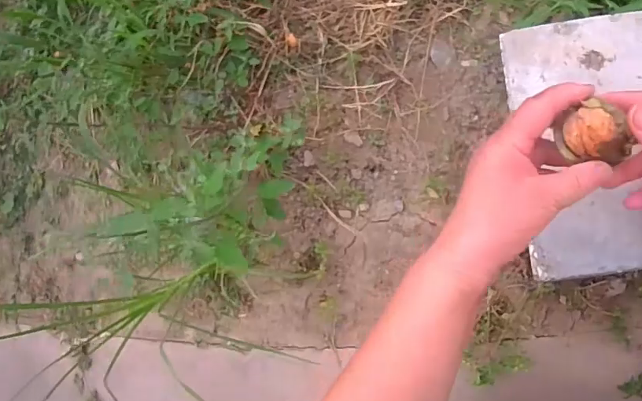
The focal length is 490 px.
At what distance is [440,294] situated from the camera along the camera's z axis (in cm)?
27.2

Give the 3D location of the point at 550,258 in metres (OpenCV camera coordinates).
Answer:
(0.209, 0.055, 0.408)

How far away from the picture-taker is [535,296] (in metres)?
0.59

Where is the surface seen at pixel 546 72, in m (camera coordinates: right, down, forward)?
(0.216, -0.127, 0.424)

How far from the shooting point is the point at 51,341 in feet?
3.35

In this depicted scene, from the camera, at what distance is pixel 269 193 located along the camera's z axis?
0.60m

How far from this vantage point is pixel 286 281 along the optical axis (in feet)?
2.43

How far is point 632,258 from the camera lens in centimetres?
37.1

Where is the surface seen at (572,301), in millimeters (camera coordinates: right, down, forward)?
(325, 138, 565)

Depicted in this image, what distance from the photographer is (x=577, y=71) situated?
1.340 ft

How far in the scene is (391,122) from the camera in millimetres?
709

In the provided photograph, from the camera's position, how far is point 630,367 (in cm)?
51.8
